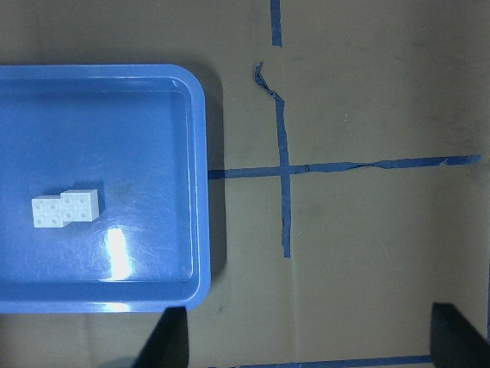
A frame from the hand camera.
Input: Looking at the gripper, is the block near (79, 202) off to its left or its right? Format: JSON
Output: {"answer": "left"}
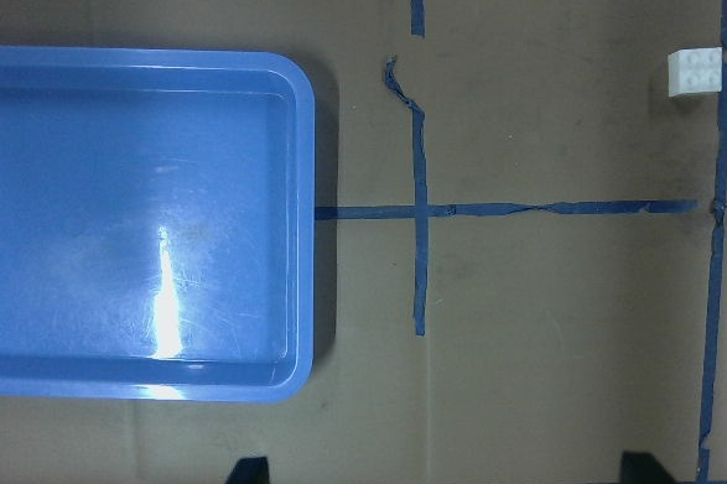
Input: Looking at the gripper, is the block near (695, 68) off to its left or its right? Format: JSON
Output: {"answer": "right"}
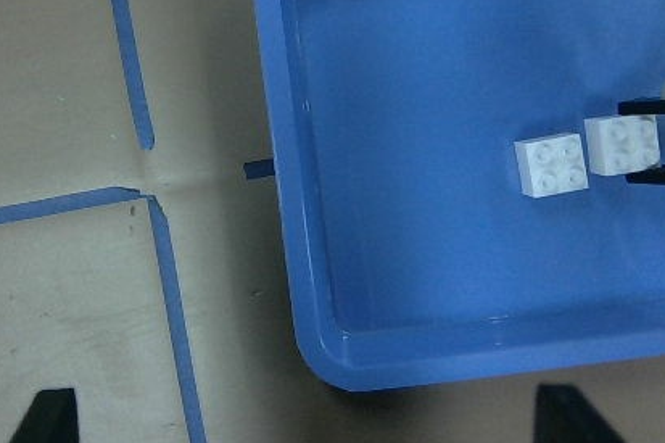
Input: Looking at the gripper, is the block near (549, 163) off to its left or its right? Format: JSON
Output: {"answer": "right"}
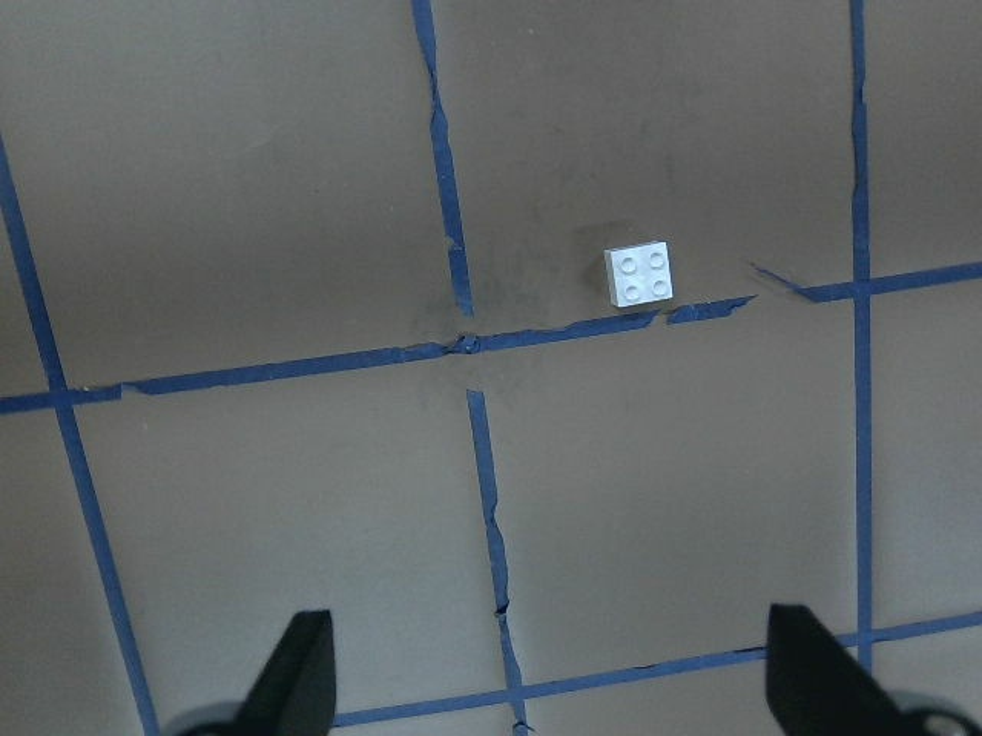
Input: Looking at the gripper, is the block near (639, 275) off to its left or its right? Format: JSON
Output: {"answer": "right"}
